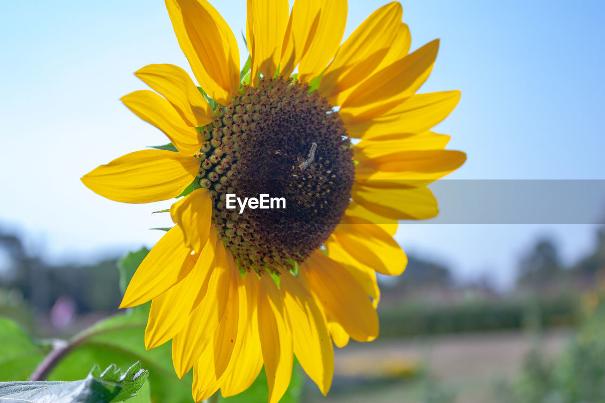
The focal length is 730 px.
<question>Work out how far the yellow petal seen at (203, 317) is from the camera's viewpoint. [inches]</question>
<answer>14.9 inches</answer>
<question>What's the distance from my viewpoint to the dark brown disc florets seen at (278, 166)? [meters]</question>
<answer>0.410 meters</answer>
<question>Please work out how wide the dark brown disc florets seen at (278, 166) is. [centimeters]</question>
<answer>11.1 centimeters</answer>
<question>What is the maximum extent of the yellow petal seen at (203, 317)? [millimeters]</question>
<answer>73 millimeters</answer>
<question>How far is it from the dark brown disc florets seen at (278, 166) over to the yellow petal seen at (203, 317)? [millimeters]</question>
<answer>94 millimeters</answer>
